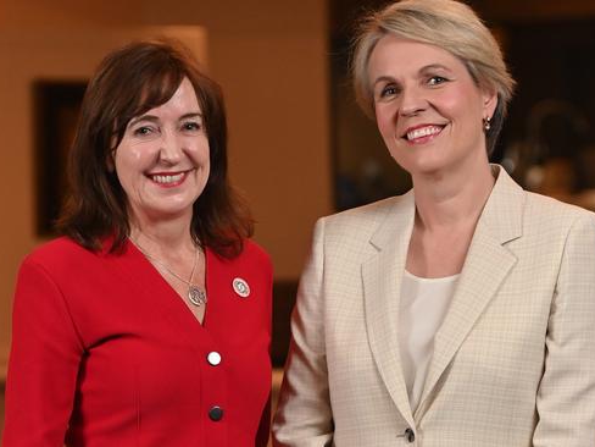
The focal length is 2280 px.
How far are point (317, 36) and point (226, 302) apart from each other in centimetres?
828

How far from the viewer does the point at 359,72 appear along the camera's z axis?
410 cm

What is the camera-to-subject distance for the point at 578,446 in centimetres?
369

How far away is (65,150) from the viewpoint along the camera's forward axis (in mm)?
10030

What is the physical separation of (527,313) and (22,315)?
83 centimetres

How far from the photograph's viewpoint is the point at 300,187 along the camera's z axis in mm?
12340

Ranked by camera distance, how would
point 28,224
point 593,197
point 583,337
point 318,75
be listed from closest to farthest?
1. point 583,337
2. point 28,224
3. point 318,75
4. point 593,197

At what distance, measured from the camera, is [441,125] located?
3833mm

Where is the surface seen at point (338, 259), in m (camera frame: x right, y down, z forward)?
(0.07, 0.07, 4.16)

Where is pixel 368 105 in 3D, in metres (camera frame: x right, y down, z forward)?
(0.13, -0.21, 4.13)

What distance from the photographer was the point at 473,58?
3833 millimetres

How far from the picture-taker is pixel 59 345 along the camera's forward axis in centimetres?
369

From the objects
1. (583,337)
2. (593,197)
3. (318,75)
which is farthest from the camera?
(593,197)

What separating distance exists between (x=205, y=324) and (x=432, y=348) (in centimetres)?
40

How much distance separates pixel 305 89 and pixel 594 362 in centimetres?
859

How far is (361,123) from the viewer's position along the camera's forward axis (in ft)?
43.6

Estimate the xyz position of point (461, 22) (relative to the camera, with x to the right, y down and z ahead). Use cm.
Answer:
(27, -34, 382)

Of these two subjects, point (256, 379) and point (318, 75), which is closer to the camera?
point (256, 379)

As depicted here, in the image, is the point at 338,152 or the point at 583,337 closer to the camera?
the point at 583,337

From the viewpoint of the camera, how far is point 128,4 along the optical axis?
504 inches

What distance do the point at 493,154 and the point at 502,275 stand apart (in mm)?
524

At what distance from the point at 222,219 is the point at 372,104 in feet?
1.19

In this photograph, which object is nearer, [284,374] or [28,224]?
[284,374]
